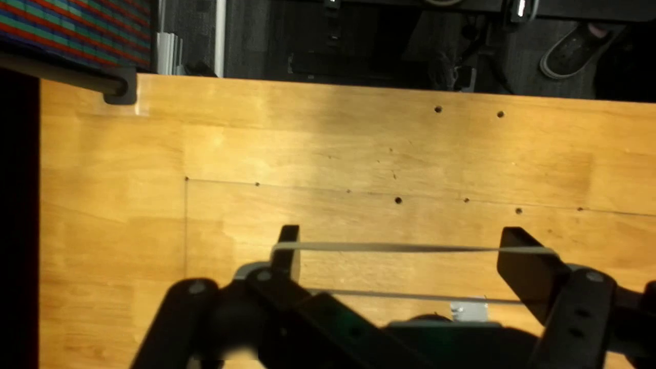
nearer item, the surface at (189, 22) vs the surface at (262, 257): surface at (262, 257)
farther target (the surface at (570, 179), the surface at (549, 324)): surface at (570, 179)
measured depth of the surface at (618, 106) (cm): 47.9
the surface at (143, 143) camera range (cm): 54.6
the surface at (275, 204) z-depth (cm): 53.5
